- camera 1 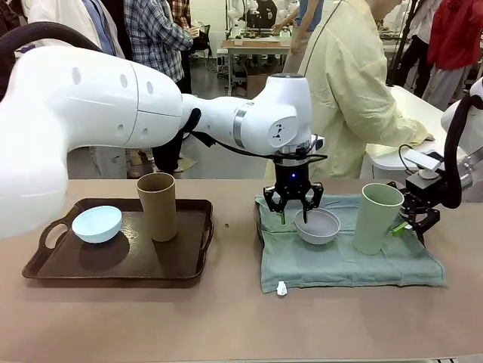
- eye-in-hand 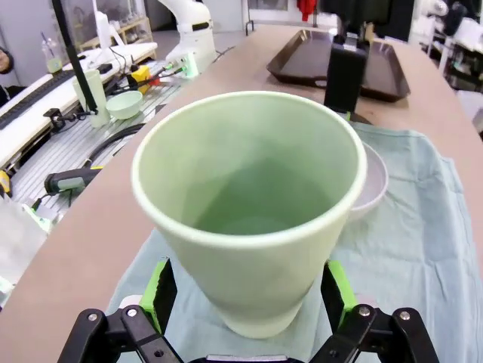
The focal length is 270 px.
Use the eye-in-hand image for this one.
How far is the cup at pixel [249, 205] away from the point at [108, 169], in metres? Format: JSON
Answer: {"result_m": 0.294}
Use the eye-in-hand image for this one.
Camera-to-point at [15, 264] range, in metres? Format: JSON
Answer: {"result_m": 0.349}
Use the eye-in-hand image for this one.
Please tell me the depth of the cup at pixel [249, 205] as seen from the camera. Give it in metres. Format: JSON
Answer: {"result_m": 0.143}
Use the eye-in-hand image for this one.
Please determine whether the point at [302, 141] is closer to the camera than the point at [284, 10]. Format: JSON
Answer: {"result": true}
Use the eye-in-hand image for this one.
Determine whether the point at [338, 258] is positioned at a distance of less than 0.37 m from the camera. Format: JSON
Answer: {"result": true}
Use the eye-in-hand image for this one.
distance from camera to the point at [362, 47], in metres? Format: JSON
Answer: {"result_m": 0.188}
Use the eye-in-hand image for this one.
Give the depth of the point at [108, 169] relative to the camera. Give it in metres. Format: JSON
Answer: {"result_m": 0.360}
